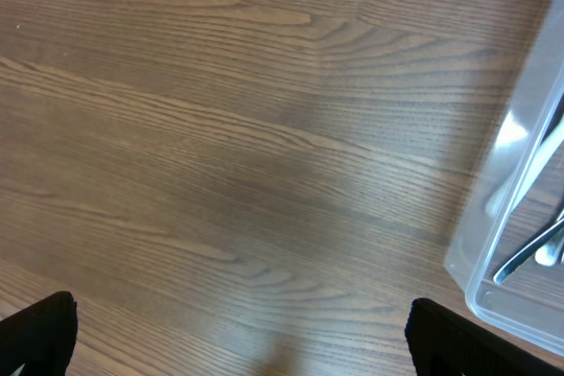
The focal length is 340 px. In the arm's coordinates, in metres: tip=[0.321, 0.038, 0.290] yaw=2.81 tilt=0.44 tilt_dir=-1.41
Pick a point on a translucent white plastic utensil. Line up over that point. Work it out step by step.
Translucent white plastic utensil: at (539, 162)
Spot straight below the gripper: (299, 201)
Gap right in the image ≈ 0.232 m
Gap up in the image ≈ 0.047 m
Image right, in the arm's axes = (cos(yaw), sin(yaw)) = (cos(2.81), sin(2.81)) = (-0.946, 0.326)
Image up, in the arm's axes = (-sin(yaw), cos(yaw)) = (-0.326, -0.946)
Move = gap right × image right + gap up × image up = 0.232 × (-0.946, 0.326) + 0.047 × (-0.326, -0.946) = (-0.235, 0.031) m
Goal = tip + move = (0.321, 0.038) + (-0.235, 0.031) = (0.086, 0.069) m
Length of the move = √((-0.235)² + 0.031²) = 0.237 m
Lined up before moving (within 0.02 m)? 0.237 ≥ 0.02, so no
